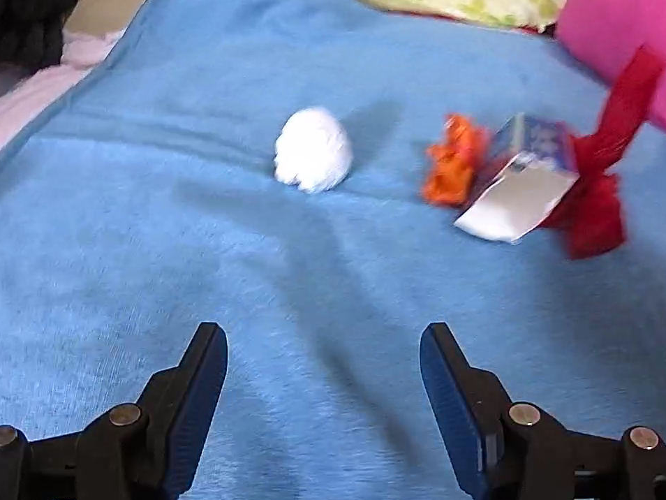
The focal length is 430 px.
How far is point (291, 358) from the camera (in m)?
0.196
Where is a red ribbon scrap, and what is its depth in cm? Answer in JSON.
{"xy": [600, 166], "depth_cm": 22.8}
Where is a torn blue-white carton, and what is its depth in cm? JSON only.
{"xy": [519, 182], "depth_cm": 22.3}
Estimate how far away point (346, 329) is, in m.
0.209
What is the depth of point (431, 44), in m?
0.527
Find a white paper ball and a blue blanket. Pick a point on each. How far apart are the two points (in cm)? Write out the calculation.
White paper ball: pixel (313, 150), depth ≈ 27.4 cm
Blue blanket: pixel (250, 232), depth ≈ 25.7 cm
Difference in the image plane ≈ 6.4 cm
Depth difference = 27.4 - 25.7 = 1.7 cm
Distance = √(difference in the image plane² + depth difference²) = √(6.4² + 1.7²) = 6.6 cm
